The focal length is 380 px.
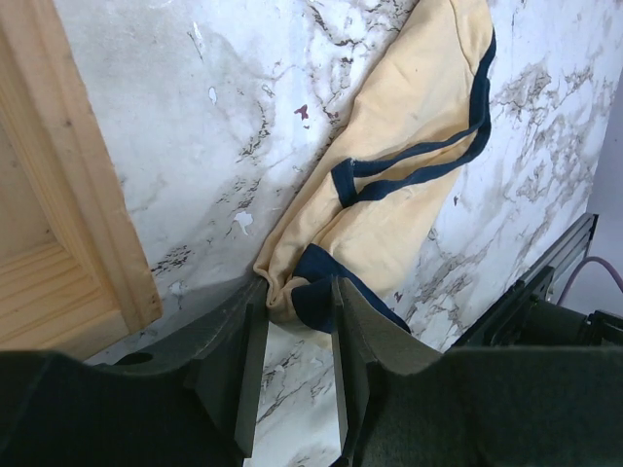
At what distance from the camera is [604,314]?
1.277 ft

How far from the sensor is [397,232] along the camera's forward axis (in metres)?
0.193

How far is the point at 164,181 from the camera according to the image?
11.5cm

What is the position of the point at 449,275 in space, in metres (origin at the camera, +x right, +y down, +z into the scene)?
(0.101, 0.028, 0.286)

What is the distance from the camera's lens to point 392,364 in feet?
0.217

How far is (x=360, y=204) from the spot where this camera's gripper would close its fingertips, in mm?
44

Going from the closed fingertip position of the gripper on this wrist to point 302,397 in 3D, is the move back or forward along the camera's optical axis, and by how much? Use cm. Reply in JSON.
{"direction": "forward", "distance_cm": 4.6}

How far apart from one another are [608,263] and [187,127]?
2.461ft

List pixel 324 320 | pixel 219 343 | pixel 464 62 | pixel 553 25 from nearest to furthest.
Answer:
pixel 219 343 < pixel 324 320 < pixel 464 62 < pixel 553 25

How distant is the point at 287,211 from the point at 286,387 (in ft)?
0.292

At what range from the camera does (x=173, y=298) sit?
128 mm

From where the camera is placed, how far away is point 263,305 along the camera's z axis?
0.478 ft

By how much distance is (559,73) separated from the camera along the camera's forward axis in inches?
13.39

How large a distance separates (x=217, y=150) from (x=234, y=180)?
0.040ft

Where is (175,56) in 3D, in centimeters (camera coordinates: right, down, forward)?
(-4.0, -5.2, 10.8)

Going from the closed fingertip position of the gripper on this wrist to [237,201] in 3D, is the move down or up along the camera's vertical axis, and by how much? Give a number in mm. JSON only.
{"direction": "up", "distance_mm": 32}

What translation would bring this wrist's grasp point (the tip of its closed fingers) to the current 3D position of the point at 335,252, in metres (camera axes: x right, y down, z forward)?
(0.016, -0.013, 0.016)

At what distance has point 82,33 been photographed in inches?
3.59

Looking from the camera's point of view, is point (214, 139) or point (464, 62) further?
point (464, 62)

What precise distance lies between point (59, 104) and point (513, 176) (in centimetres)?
34.7

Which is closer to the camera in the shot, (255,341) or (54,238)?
(54,238)

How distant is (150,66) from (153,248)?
0.053 meters

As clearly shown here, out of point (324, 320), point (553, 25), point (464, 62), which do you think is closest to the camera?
point (324, 320)

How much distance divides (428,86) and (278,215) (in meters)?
0.100

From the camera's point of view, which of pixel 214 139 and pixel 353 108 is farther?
pixel 353 108

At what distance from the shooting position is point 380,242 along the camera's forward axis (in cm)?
18.6

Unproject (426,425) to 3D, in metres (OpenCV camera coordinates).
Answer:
(0.015, 0.025, 0.050)
